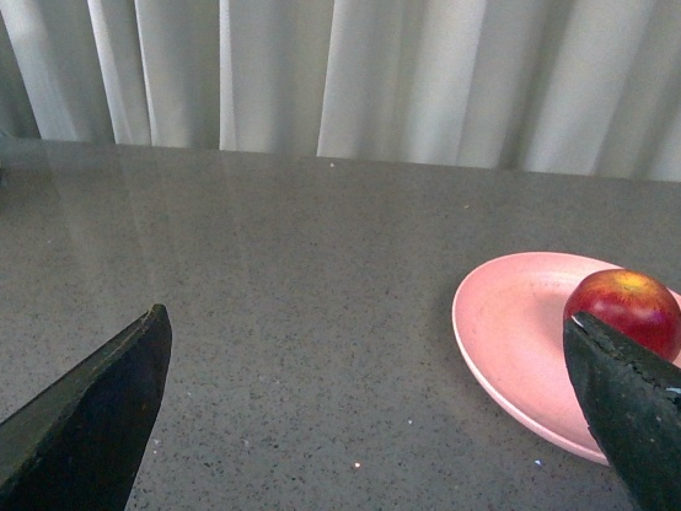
- Moving left or right — which one takes the gripper toward the apple?
- right
- Moving the apple horizontally to reach the plate at pixel column 509, row 334: right or left?
- left
- Looking at this image, if the gripper moves 33 centimetres forward, will the fingertips stop short of the apple?
- no
